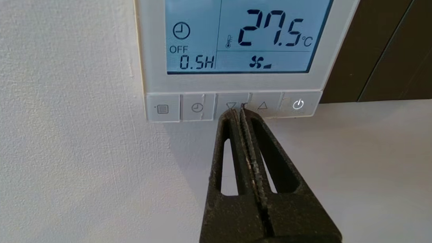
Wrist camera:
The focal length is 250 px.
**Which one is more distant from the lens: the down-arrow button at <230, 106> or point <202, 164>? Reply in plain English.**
Given the down-arrow button at <230, 106> and point <202, 164>, the farther one from the lens is point <202, 164>.

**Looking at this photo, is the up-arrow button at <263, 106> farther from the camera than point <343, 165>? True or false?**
False.

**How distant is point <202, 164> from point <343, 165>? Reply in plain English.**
The straight-line distance between point <343, 165> and point <202, 164> is 0.109 m.

